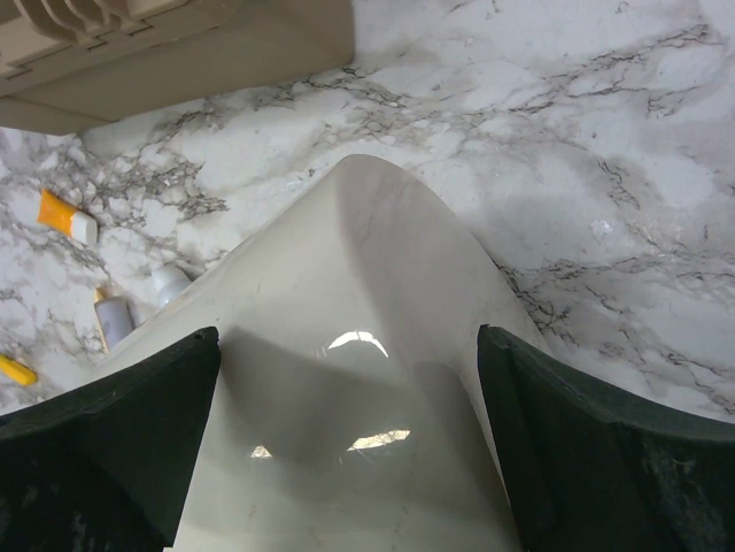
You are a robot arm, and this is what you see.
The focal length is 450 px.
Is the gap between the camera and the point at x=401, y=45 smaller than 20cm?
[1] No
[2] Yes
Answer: [1]
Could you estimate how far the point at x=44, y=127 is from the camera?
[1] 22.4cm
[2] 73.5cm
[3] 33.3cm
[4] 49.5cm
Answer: [4]
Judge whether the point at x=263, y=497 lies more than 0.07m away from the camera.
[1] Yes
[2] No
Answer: [1]
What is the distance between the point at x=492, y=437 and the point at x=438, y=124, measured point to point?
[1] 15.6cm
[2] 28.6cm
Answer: [2]
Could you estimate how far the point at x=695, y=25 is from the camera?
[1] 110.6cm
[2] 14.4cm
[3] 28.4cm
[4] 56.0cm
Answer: [3]
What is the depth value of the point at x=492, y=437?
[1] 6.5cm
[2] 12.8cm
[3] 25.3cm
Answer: [2]
